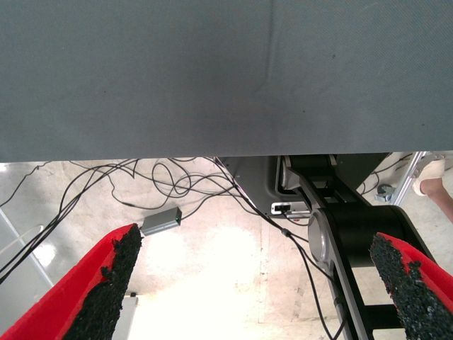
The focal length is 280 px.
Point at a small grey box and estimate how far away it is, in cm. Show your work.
Location: (161, 222)
Edges: (158, 212), (164, 230)
Size in the image = √((164 - 158)² + (230 - 212)²) = 19 px
Real size ≈ 9.8 cm
Distance = focal length · real size / size in the image = 280 · 9.8 / 19 = 144.4 cm
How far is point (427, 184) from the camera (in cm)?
118.9
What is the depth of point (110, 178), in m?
1.270
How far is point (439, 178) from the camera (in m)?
1.186
